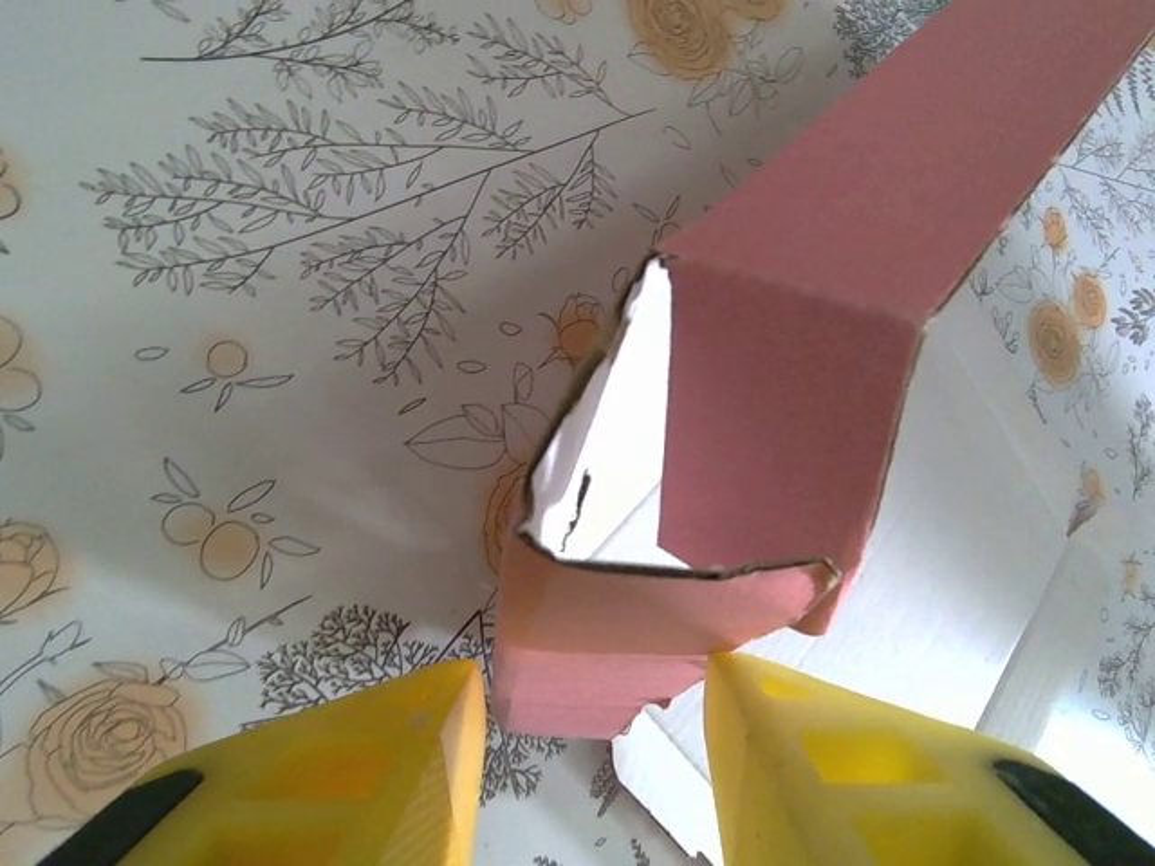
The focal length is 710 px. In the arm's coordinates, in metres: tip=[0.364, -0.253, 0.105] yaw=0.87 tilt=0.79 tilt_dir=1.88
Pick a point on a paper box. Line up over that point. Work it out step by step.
Paper box: pixel (823, 386)
Going straight down, the gripper lands at: (426, 638)
Gap right in the image ≈ 0.002 m
Gap up in the image ≈ 0.032 m
Image right, in the arm's axes = (cos(yaw), sin(yaw)) = (cos(0.87), sin(0.87)) = (0.645, 0.764)
Image up, in the arm's axes = (-sin(yaw), cos(yaw)) = (-0.764, 0.645)
Move = gap right × image right + gap up × image up = 0.002 × (0.645, 0.764) + 0.032 × (-0.764, 0.645) = (-0.023, 0.022) m
Target = tip + move = (0.364, -0.253) + (-0.023, 0.022) = (0.341, -0.231) m
Length of the move = √((-0.023)² + 0.022²) = 0.032 m
Lined up before moving (within 0.02 m)? 0.032 ≥ 0.02, so no
